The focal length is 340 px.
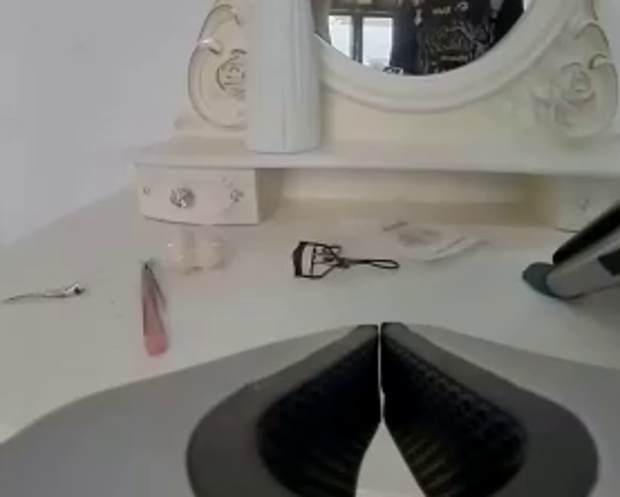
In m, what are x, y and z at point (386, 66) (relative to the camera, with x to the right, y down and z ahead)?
(0.101, -0.254, 0.416)

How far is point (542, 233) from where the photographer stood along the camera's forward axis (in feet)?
1.168

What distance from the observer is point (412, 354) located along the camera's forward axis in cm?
9.1

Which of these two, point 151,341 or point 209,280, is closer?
point 151,341

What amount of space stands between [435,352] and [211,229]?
362mm

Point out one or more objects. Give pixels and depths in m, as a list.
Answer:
- curler (334, 258): 0.319 m

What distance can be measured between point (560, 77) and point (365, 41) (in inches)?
11.61

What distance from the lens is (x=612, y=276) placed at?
0.668 feet

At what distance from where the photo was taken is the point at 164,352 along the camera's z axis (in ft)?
0.781

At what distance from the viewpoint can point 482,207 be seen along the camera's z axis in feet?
1.452

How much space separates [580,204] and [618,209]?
140 mm

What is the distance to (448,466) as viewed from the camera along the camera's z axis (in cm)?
8.4

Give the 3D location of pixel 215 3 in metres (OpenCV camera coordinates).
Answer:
(-0.150, -0.339, 0.403)

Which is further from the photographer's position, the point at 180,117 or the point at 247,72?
the point at 180,117

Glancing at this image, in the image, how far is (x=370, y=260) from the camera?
13.09 inches

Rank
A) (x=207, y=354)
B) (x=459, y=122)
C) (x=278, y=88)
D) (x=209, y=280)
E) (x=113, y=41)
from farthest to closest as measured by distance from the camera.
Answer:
(x=113, y=41), (x=459, y=122), (x=278, y=88), (x=209, y=280), (x=207, y=354)

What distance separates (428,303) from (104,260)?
0.324 m

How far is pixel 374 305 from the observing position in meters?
0.274
